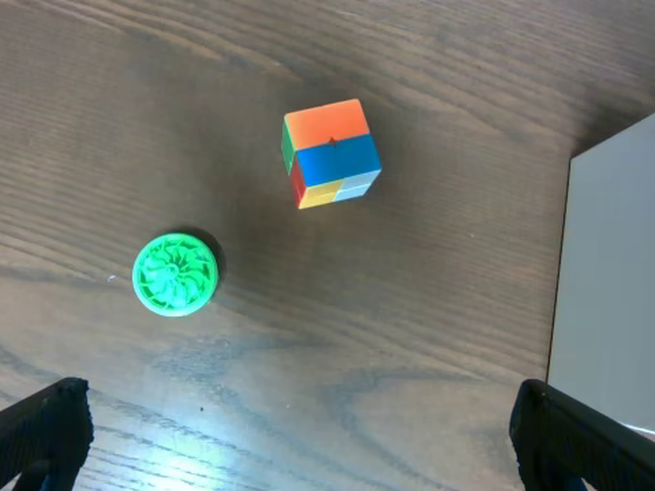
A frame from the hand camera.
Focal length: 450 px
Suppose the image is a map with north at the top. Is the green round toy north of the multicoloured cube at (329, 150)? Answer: no
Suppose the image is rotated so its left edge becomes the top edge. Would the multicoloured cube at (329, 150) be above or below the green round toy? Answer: below
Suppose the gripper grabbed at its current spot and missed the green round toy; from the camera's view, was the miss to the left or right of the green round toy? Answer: right
